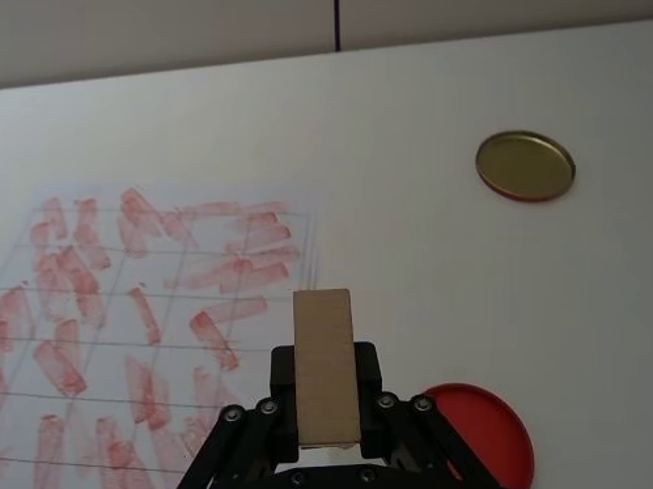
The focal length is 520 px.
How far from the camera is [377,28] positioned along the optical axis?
1.458 feet

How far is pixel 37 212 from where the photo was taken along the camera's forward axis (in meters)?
0.35

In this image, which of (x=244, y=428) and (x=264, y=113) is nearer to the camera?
(x=244, y=428)

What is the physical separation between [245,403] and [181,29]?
320 millimetres

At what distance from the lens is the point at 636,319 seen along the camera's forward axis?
11.42 inches

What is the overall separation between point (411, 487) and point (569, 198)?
0.911 ft

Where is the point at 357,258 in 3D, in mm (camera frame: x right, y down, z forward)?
(19, 8, 319)

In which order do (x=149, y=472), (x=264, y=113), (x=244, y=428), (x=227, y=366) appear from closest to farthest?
(x=244, y=428) → (x=149, y=472) → (x=227, y=366) → (x=264, y=113)

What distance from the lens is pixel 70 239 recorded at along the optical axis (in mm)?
332

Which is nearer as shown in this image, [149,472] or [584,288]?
[149,472]

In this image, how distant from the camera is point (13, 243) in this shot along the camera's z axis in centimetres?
33.2

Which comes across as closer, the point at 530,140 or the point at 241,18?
the point at 530,140

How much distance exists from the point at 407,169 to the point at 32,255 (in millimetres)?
256

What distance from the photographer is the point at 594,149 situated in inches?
14.30

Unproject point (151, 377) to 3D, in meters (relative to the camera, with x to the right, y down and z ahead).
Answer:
(-0.095, 0.072, 0.279)

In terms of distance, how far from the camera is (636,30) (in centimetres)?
43.6

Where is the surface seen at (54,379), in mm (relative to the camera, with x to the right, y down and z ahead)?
(-149, 74, 279)

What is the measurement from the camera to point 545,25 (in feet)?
1.49

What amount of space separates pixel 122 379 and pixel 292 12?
317mm

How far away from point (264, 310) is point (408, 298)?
0.08 meters

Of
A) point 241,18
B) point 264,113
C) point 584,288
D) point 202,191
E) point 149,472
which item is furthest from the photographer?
point 241,18

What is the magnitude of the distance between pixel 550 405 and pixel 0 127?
43.7 cm

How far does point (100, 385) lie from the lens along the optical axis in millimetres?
277
